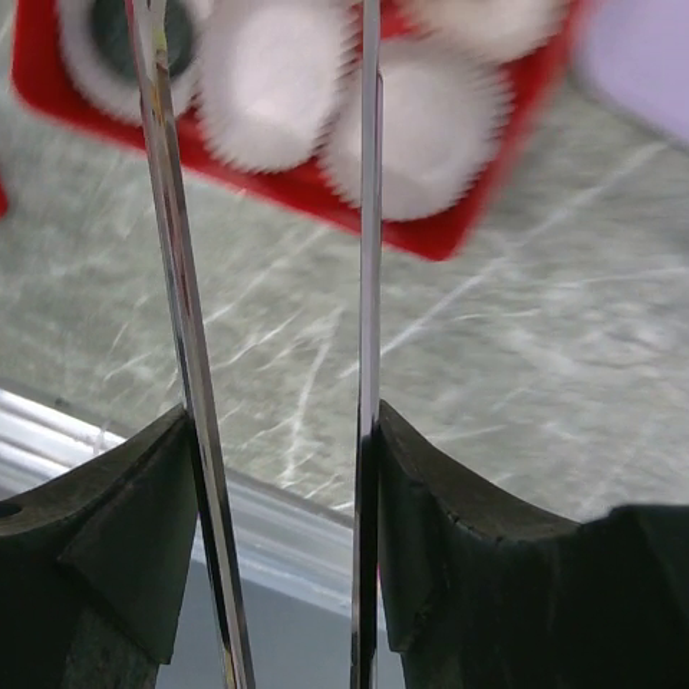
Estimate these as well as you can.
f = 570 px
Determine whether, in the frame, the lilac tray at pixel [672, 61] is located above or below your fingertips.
Above.
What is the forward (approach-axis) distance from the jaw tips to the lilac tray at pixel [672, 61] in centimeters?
17.4 cm.
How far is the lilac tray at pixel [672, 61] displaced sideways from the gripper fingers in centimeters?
16.7 cm to the right.
